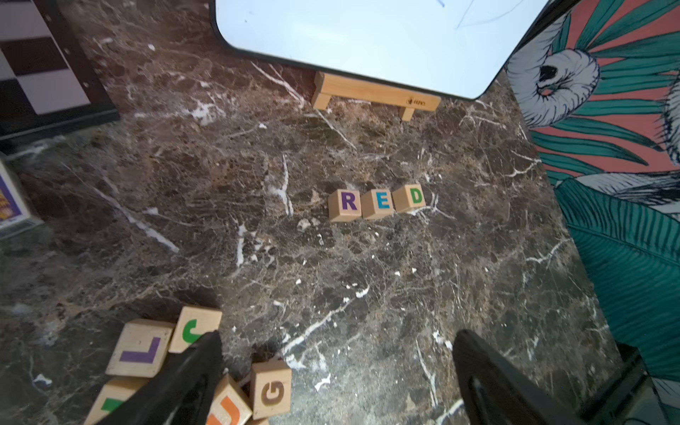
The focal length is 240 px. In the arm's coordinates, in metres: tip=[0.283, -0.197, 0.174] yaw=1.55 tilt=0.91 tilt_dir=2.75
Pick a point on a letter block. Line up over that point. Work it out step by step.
Letter block: at (140, 351)
Spot straight below the gripper: (263, 318)
Offset right in the picture: about -0.088 m
Offset up in the picture: about -0.017 m
Picture right, in the arm's axes = (cos(yaw), sin(yaw)) = (cos(1.55), sin(1.55)) = (0.021, 1.000)
Picture up, in the arm's axes = (-sin(yaw), cos(yaw)) = (-1.000, 0.021)
Move = offset right * picture right + offset up * picture up = -0.088 * (0.021, 1.000) + (-0.017) * (-1.000, 0.021) = (0.015, -0.088) m
Goal = tip + move = (0.283, -0.197) + (0.015, -0.088) = (0.298, -0.285) m
Distance to move = sqrt(0.015^2 + (-0.088)^2) = 0.089 m
Lined up already (within 0.02 m)? 0.089 >= 0.02, so no
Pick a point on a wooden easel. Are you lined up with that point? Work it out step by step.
Wooden easel: at (331, 84)
Spot straight below the gripper: (263, 318)
Offset right in the picture: about 0.044 m
Offset up in the picture: about 0.238 m
Picture right, in the arm's axes = (cos(yaw), sin(yaw)) = (cos(1.55), sin(1.55)) = (0.021, 1.000)
Picture up, in the arm's axes = (-sin(yaw), cos(yaw)) = (-1.000, 0.021)
Move = offset right * picture right + offset up * picture up = 0.044 * (0.021, 1.000) + 0.238 * (-1.000, 0.021) = (-0.237, 0.049) m
Goal = tip + move = (0.283, -0.197) + (-0.237, 0.049) = (0.046, -0.148) m
Distance to move = sqrt((-0.237)^2 + 0.049^2) = 0.242 m
Lined up (within 0.02 m)? 0.242 >= 0.02, so no
